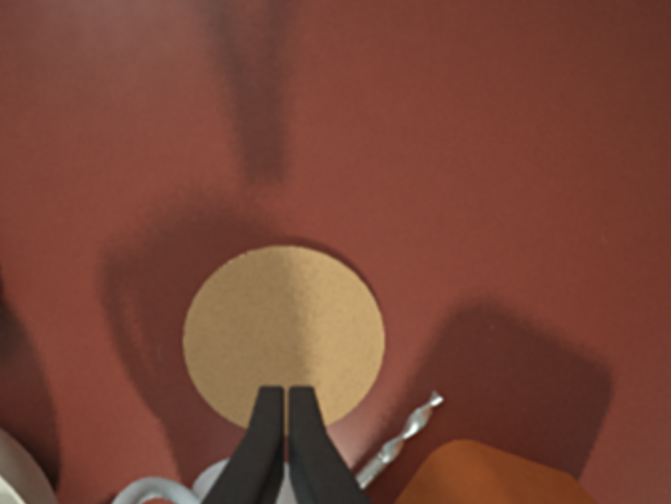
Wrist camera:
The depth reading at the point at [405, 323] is 215 millimetres.
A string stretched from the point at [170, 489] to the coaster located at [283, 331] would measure 93 millimetres.
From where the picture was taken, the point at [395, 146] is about 202 millimetres away.
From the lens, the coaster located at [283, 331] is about 204 millimetres away.
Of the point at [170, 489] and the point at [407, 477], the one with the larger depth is the point at [407, 477].
